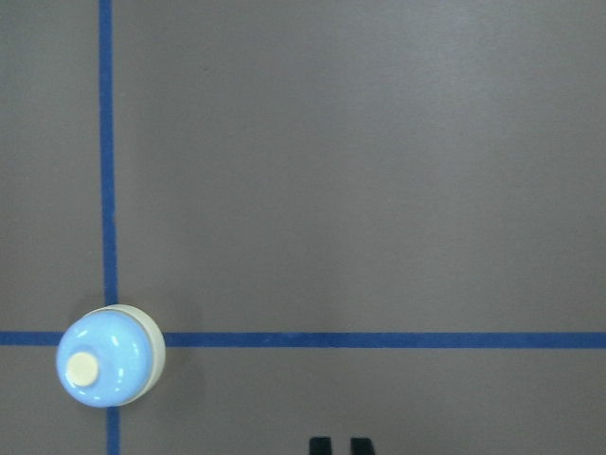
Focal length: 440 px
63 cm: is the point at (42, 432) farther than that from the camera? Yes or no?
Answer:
No.
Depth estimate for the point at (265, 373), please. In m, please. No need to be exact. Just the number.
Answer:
0.29
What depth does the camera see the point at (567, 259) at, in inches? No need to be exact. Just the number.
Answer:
11
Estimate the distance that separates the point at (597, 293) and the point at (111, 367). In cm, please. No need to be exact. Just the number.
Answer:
30
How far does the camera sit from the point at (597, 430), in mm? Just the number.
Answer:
263
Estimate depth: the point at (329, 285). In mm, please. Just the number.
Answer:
286
